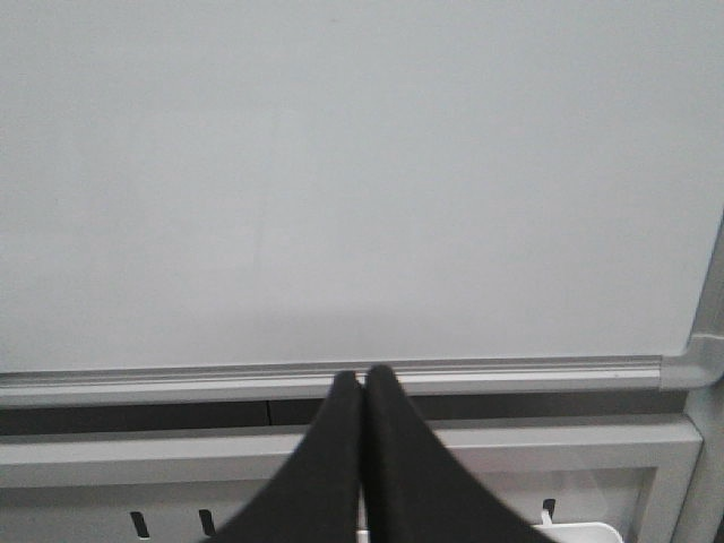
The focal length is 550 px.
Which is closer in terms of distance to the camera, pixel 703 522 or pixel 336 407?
pixel 336 407

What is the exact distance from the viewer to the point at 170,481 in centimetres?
29.8

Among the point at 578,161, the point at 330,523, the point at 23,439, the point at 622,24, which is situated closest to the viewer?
the point at 330,523

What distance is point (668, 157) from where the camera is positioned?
0.224 metres

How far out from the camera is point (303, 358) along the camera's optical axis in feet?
0.875

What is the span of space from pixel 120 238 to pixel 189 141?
0.176 ft

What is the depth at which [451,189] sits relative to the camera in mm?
229

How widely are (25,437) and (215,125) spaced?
0.209m

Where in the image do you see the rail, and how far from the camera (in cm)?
(170, 381), 27.0 cm

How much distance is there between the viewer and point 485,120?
0.709 ft

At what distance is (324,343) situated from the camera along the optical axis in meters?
0.263

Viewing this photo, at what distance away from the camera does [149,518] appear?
327 mm

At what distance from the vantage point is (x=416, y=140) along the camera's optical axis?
0.220 meters

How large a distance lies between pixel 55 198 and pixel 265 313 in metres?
0.098

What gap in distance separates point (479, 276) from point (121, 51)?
16.8 centimetres

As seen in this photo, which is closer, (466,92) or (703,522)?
(466,92)

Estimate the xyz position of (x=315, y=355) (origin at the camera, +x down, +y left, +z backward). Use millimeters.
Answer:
(46, 25, -266)

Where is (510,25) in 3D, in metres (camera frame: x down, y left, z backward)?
(-0.085, -0.052, -0.202)
